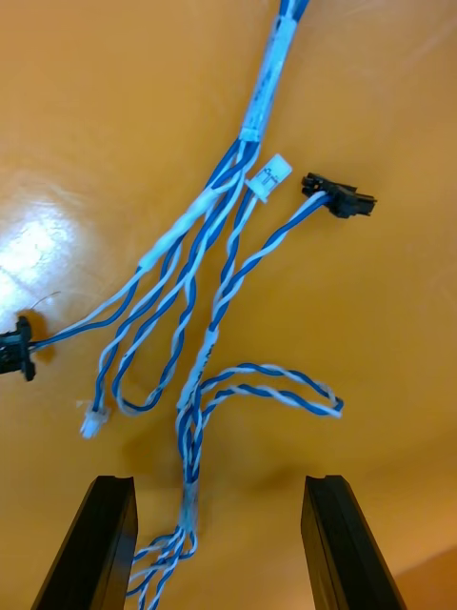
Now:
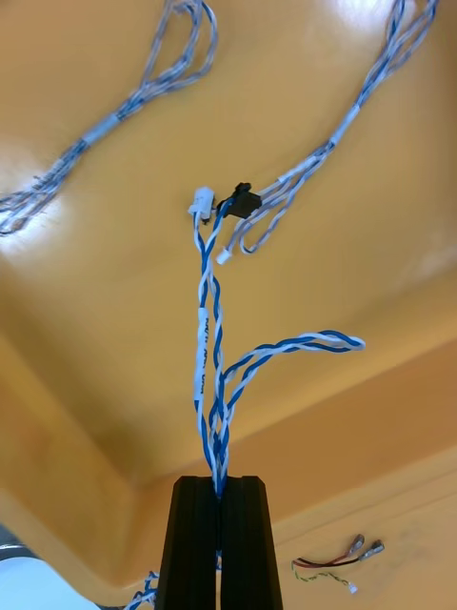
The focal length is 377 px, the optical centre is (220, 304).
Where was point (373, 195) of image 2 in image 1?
[390, 236]
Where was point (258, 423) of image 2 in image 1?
out of view
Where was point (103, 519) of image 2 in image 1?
out of view
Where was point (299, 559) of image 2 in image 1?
out of view
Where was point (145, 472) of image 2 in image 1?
out of view
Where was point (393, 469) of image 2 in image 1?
out of view
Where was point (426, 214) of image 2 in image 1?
out of view
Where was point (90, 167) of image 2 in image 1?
out of view
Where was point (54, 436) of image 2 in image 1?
out of view
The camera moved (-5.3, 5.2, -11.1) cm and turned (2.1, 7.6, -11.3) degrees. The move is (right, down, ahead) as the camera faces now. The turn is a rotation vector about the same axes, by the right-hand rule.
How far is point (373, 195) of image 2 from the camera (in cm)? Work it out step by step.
Match in image 1: (390, 236)
Lens distortion: small
Without the rotation = (390, 236) rotated by (-2.1, -7.6, 11.3) degrees = (341, 281)
Parallax in y = 281 - 195 = 86 px
Pixels from centre = 281 - 304 = -23 px
Depth = (focal length × move down - pixels from centre × move ahead) / parallax = (377 × 5.2 - (-23) × (-11.1)) / 86 = (1960.4 - 255.3) / 86 = 1705.1 / 86 = 19.8 cm
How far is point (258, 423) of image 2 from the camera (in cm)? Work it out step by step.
Match in image 1: out of view, so can't triangulate
Estimated depth ≈ 25.0 cm
